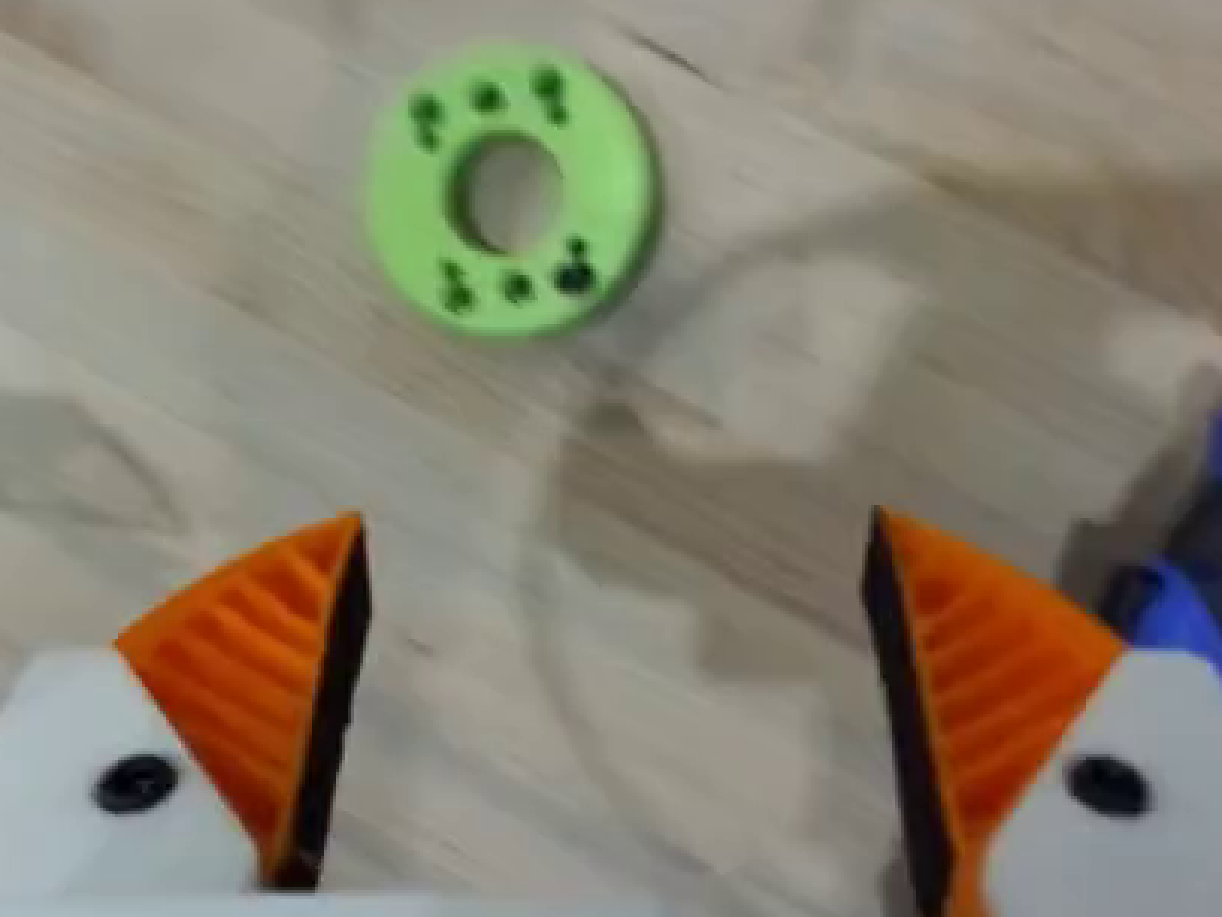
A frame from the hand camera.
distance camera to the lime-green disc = 328 mm
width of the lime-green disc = 90 mm
